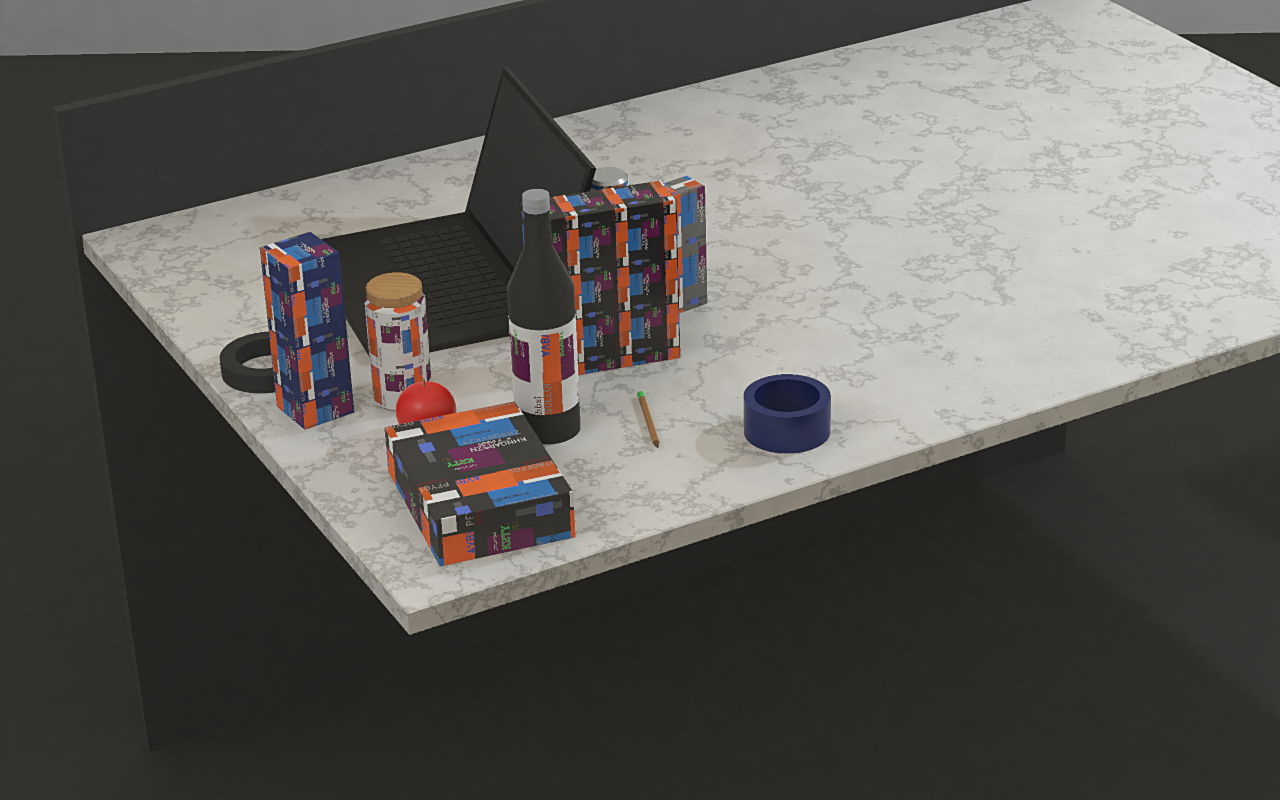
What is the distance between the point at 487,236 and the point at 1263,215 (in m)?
1.02

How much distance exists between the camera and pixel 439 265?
358.3cm

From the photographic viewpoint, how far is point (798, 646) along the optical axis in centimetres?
433.0

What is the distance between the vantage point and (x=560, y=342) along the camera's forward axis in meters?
3.15

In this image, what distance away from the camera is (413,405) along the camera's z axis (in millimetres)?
3185

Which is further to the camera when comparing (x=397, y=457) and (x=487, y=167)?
(x=487, y=167)

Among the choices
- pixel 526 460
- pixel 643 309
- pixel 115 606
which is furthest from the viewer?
pixel 115 606

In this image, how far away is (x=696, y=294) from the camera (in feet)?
11.42

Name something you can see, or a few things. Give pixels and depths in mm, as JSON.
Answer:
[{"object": "jar", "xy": [396, 336], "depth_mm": 3226}, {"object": "laptop", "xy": [475, 237], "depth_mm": 3653}]

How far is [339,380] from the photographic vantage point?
3.25 m

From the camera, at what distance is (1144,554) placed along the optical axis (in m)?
4.53

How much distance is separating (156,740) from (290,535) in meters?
0.37

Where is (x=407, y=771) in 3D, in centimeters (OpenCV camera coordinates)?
(-34.2, 54.6, 408.2)

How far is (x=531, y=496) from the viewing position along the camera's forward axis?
299.5 centimetres

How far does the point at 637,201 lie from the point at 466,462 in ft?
1.35

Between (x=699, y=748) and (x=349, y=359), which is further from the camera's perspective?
(x=699, y=748)

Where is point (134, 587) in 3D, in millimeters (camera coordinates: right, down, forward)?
(-728, 270, 4004)

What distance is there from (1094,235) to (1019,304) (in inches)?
8.73
